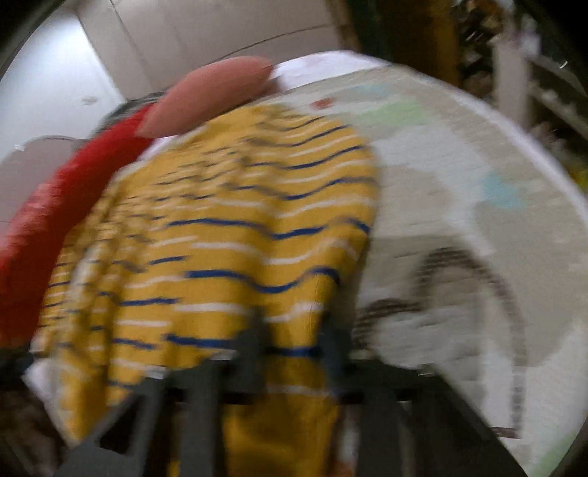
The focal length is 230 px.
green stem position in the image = Not in view.
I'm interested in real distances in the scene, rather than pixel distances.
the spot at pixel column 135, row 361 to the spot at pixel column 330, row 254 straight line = 171 millimeters.
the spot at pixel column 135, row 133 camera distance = 639 millimeters.
